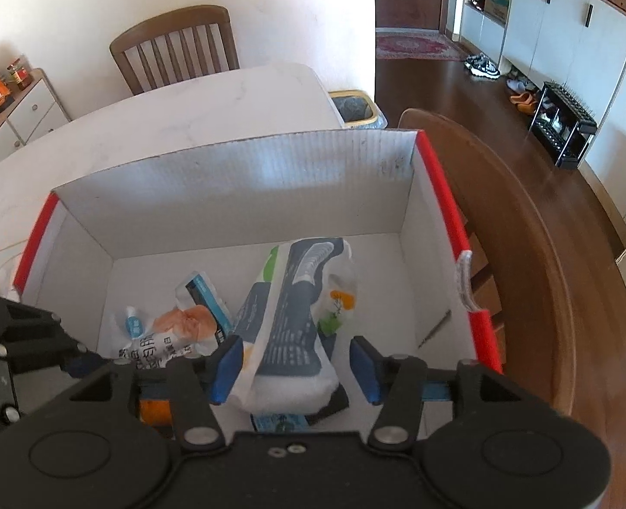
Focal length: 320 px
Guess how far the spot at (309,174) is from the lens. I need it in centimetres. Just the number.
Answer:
18.8
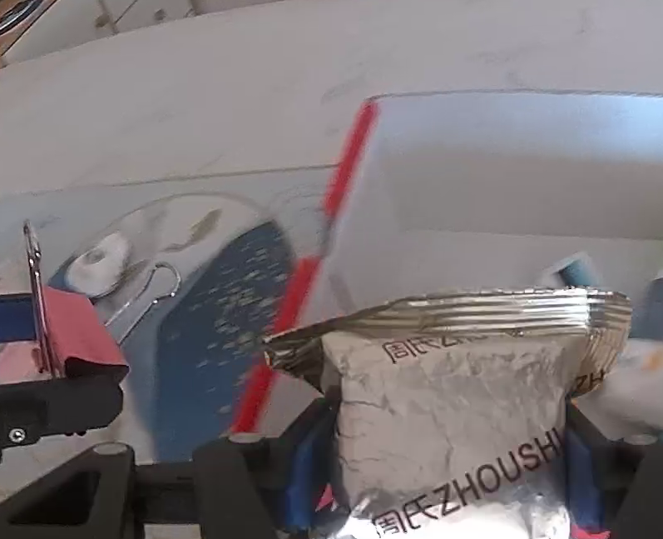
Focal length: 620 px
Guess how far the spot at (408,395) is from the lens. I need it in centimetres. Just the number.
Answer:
11.4
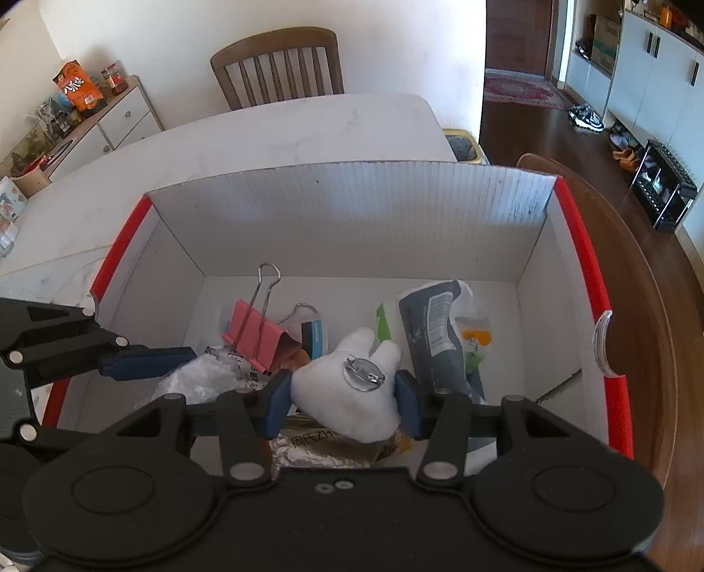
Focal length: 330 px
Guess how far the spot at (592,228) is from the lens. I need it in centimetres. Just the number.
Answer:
22.6
